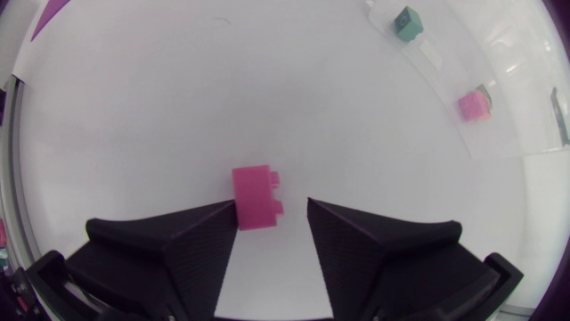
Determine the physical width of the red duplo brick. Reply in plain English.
22 millimeters, roughly.
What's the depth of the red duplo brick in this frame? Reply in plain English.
About 112 millimeters.
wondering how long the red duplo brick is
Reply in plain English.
Best guess, 36 millimeters.
